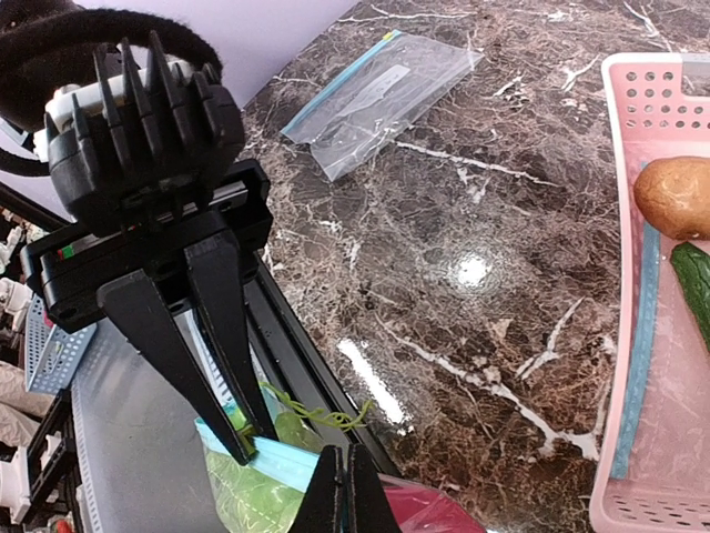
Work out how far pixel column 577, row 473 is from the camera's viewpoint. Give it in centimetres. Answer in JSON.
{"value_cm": 18}
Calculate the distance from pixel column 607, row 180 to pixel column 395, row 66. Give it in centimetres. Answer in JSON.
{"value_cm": 31}
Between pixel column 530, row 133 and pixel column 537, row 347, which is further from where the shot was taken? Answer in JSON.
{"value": "pixel column 530, row 133"}
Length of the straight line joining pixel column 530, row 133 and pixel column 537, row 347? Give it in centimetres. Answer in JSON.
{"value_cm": 19}
